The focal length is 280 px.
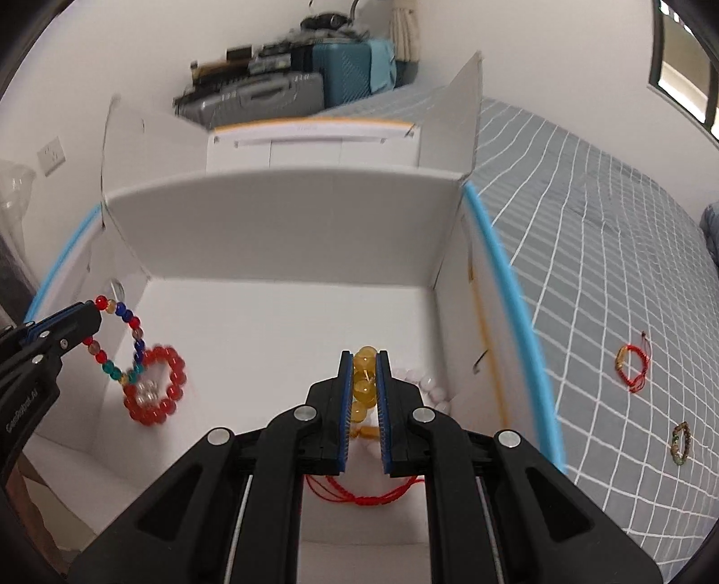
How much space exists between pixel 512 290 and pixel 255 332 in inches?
8.09

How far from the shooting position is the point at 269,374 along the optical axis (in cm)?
20.9

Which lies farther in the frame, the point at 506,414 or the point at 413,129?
the point at 413,129

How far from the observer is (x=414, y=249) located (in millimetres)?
230

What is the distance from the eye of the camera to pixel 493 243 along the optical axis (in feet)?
0.446

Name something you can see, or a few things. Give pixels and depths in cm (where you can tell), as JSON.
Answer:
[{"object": "red string bracelet", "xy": [632, 364]}, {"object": "white cardboard box", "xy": [288, 233], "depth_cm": 22.2}, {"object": "multicoloured bead bracelet", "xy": [121, 341]}, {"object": "bed", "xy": [585, 188], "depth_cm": 51.4}, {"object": "amber bead bracelet", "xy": [364, 387]}]

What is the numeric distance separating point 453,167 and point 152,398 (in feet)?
1.077

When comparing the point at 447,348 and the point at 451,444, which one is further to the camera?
the point at 447,348

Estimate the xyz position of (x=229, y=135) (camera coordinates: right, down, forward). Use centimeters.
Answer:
(-21.7, -25.9, 37.1)

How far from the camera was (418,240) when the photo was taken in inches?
8.70

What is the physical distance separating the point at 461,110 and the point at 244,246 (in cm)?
22.7

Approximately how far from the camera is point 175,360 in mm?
200

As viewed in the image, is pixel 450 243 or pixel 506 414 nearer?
pixel 506 414

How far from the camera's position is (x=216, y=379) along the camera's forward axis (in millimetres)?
203

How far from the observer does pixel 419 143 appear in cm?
37.5

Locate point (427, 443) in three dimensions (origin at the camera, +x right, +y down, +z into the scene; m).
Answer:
(0.019, 0.043, 0.069)

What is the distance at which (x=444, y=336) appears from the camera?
0.725 ft

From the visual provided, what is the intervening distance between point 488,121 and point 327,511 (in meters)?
1.004
